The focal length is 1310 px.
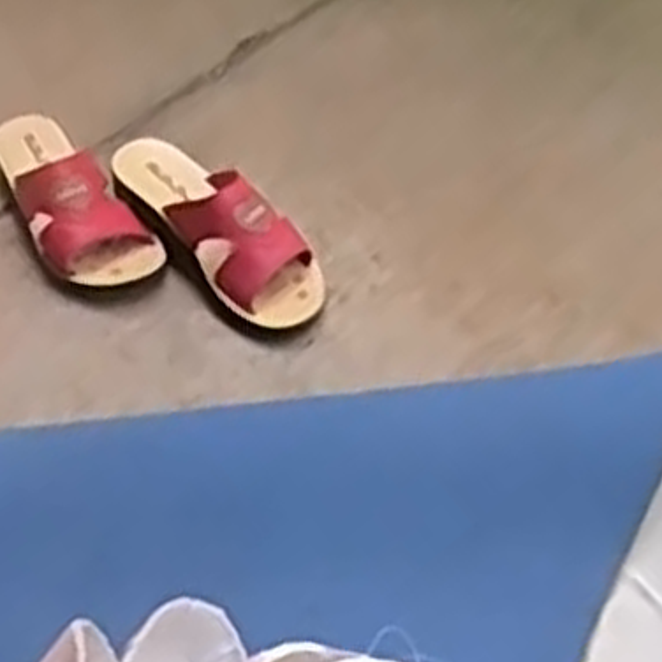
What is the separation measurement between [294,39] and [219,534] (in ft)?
1.91

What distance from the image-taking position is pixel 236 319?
1023 mm

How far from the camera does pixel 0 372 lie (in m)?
0.99

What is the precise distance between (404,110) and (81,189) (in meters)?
0.33

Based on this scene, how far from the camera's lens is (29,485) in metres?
0.87

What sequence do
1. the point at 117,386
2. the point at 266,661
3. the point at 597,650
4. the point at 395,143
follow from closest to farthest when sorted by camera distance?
1. the point at 266,661
2. the point at 597,650
3. the point at 117,386
4. the point at 395,143

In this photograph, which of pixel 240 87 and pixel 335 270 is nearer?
pixel 335 270

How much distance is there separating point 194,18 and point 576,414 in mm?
596

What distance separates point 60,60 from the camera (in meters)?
1.21

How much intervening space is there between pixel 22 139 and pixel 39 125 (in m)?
0.02

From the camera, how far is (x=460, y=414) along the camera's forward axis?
89.3 cm

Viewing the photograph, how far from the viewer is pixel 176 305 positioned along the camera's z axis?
3.397 feet

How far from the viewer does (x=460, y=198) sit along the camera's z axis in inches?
44.62

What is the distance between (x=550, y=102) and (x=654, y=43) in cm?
13.1

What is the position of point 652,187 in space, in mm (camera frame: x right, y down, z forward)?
(269, -121, 1136)

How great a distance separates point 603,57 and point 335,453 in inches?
21.67

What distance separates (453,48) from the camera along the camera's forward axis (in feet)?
4.12

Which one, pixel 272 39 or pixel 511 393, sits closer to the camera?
pixel 511 393

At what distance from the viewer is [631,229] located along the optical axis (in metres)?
1.11

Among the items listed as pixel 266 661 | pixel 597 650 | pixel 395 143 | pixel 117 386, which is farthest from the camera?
pixel 395 143

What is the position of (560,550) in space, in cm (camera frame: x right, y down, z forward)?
(14.9, 14.3, 87.3)

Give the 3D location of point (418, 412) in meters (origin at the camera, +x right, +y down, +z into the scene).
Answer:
(0.058, 0.055, 0.892)

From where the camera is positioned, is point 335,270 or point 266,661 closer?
point 266,661
